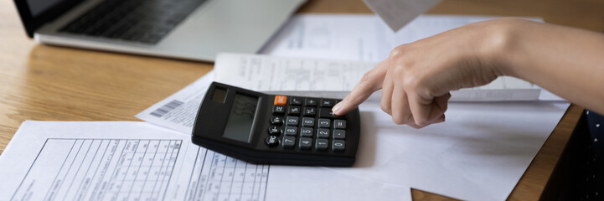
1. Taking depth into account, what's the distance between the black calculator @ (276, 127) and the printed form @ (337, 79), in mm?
110 millimeters.
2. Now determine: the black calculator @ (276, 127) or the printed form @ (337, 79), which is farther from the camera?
The printed form.
